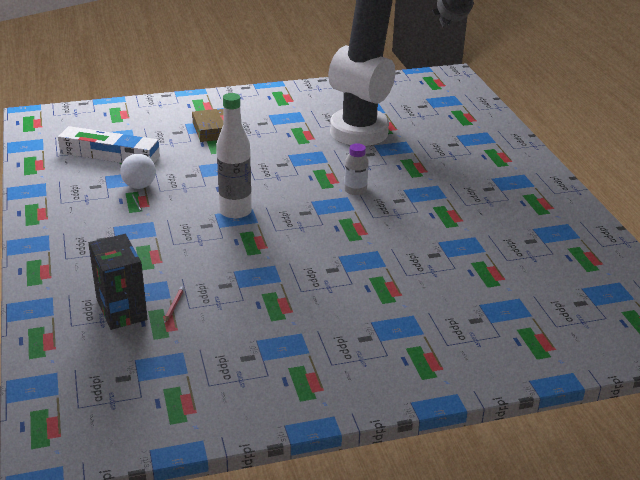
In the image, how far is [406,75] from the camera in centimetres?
225.7

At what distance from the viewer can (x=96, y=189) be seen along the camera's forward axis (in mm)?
1797

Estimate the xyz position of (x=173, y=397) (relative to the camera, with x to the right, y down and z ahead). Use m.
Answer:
(-0.209, 0.224, 1.335)

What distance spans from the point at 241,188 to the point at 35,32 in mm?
3183

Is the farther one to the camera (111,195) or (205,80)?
(205,80)

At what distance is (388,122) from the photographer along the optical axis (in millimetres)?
1982

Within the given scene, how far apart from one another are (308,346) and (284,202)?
41.5cm

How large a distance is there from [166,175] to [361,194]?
38.7 cm

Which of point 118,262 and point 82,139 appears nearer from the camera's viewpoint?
point 118,262

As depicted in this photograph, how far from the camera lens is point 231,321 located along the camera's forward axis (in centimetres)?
147.7

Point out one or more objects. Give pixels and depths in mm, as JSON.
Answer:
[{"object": "bottle", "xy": [356, 170], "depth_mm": 1768}]

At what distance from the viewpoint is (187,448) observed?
1256mm

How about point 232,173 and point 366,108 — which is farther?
point 366,108

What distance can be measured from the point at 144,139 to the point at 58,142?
176mm

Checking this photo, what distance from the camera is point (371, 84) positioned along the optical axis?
1874 millimetres

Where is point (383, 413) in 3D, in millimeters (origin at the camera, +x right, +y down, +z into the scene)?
(89, 244, 1317)

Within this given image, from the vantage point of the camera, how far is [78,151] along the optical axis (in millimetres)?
1894

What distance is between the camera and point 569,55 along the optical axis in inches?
172.70
